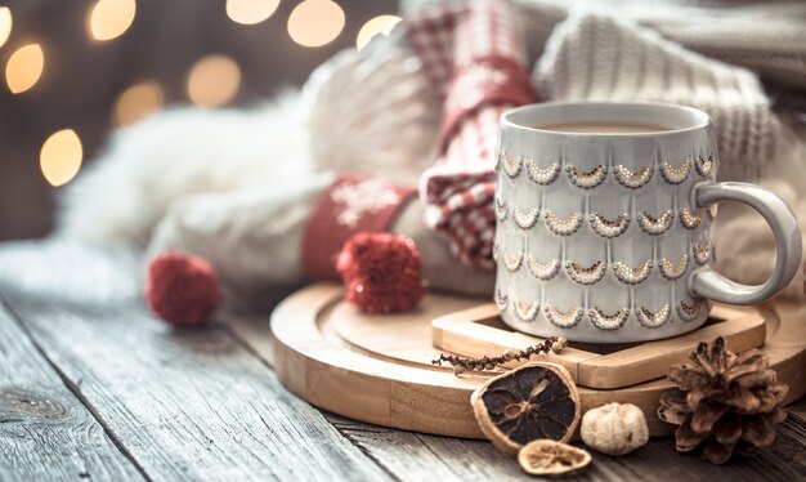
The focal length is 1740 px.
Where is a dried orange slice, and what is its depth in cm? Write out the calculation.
Pixel: (528, 406)
Edges: (477, 416), (578, 395)
Size in the image = sqrt((578 - 477)^2 + (416 - 395)^2) = 103 px
True size: about 4.0 cm
Depth = focal length * true size / size in the image = 1740 * 4.0 / 103 = 67.6 cm
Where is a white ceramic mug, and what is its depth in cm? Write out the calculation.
Pixel: (619, 223)
Edges: (496, 205), (800, 251)
Size in the image = sqrt((800 - 496)^2 + (251 - 205)^2) = 307 px
True size: about 12.2 cm
Depth = focal length * true size / size in the image = 1740 * 12.2 / 307 = 69.1 cm
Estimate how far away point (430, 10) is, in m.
0.911
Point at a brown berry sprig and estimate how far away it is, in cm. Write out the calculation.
Pixel: (500, 358)
Edges: (431, 364), (567, 344)
Size in the image = sqrt((567 - 431)^2 + (364 - 344)^2) = 137 px
True size: about 5.4 cm
Depth = focal length * true size / size in the image = 1740 * 5.4 / 137 = 68.6 cm
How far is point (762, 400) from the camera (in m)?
0.649
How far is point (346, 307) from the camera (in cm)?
78.9
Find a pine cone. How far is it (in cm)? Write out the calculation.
Pixel: (724, 402)
Edges: (658, 407), (786, 395)
Size in the image = sqrt((786 - 658)^2 + (407 - 395)^2) = 129 px
True size: about 4.8 cm
Depth = focal length * true size / size in the image = 1740 * 4.8 / 129 = 64.7 cm
